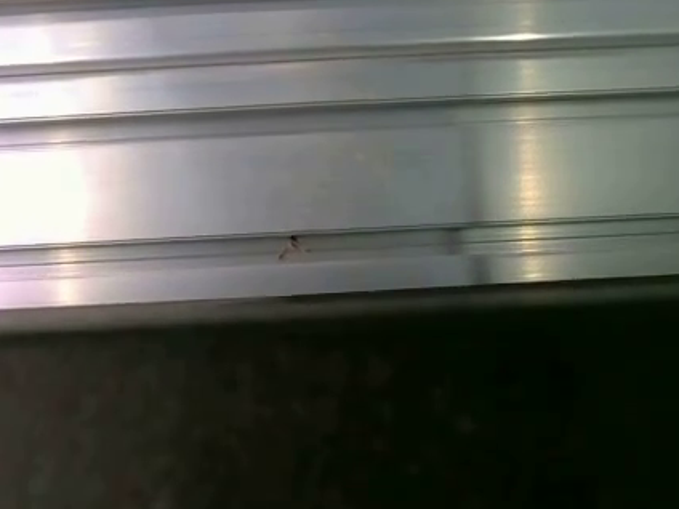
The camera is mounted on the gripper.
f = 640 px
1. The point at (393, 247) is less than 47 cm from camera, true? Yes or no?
yes
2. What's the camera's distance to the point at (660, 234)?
~20.6 cm
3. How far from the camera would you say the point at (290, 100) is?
~20.0 cm
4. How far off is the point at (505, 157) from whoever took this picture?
~20.4 cm
